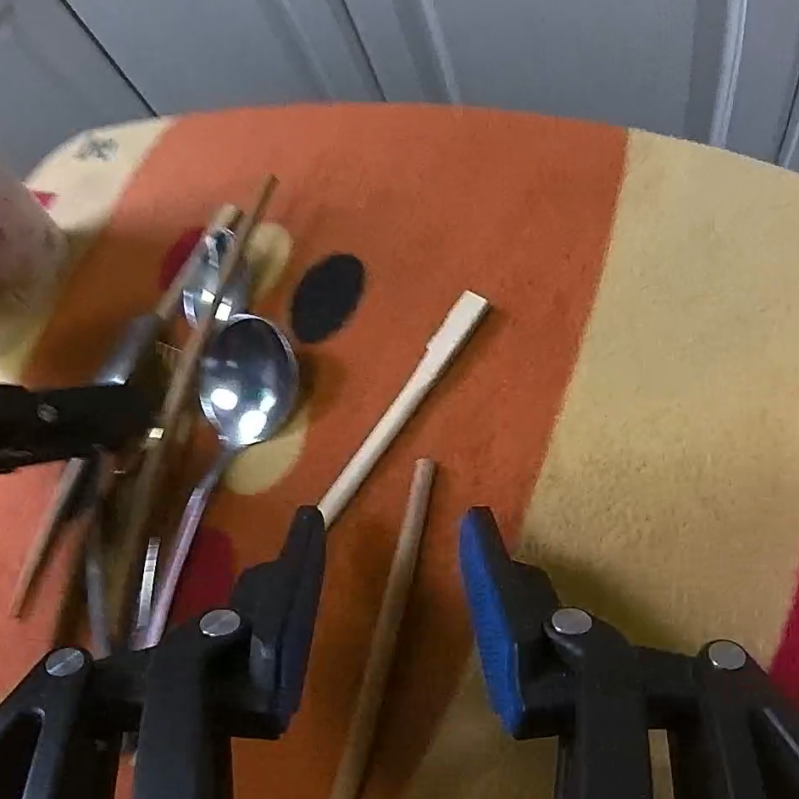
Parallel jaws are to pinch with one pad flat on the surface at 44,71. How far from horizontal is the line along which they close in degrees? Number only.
1

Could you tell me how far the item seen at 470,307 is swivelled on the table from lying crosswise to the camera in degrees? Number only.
52

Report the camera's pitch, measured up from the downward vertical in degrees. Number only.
27

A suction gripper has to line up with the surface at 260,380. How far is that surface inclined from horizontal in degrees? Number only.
23

